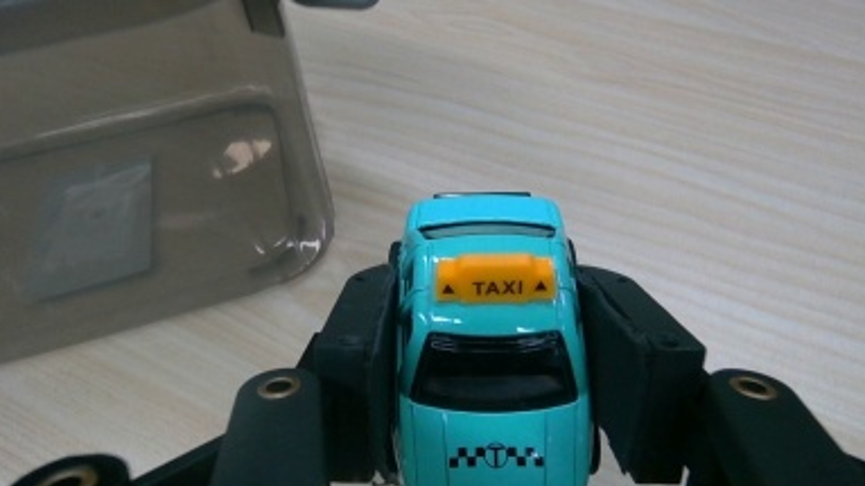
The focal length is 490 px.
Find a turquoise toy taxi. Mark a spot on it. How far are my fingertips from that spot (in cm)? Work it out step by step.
Where the fingertips would meet: at (483, 299), depth ~ 11.2 cm
Turquoise toy taxi: at (491, 349), depth ~ 8.3 cm
Ahead = object depth - fingertip depth = 8.3 - 11.2 = -2.9 cm
Right of the fingertips ~ -0.1 cm
Down from the fingertips ~ 0.7 cm
Straight-line distance = sqrt(ahead**2 + right**2 + down**2) = sqrt((-2.9)**2 + (-0.1)**2 + 0.7**2) = 3.0 cm
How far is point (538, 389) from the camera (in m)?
0.08
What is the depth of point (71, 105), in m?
0.26
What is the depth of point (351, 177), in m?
0.23
